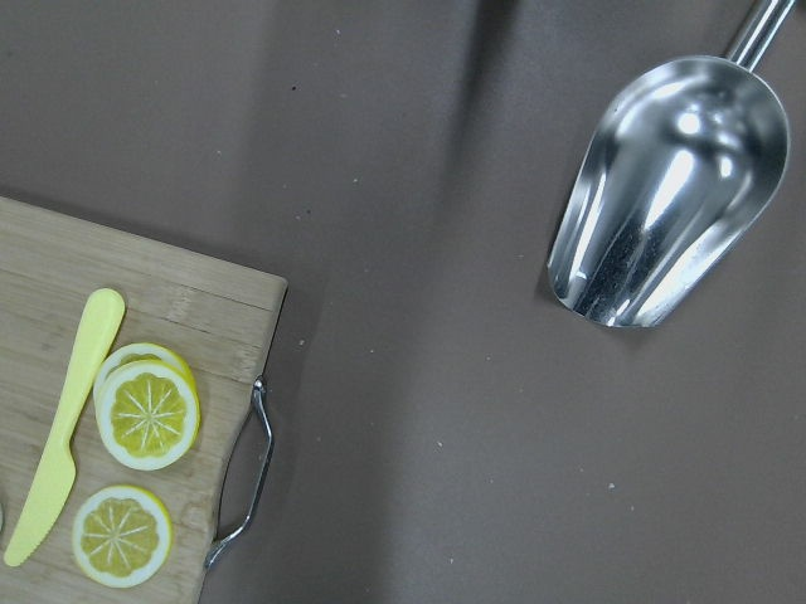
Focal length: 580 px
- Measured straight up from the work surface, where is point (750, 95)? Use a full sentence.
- Point (750, 95) is 1.9 inches above the work surface.
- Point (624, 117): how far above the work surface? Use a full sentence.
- Relative to the work surface, the height of point (624, 117) is 1.4 inches.
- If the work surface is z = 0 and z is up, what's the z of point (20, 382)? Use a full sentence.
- Measured up from the work surface, point (20, 382) is at 0.7 inches.
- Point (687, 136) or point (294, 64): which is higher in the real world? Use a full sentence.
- Of point (687, 136) and point (294, 64), point (687, 136) is higher.
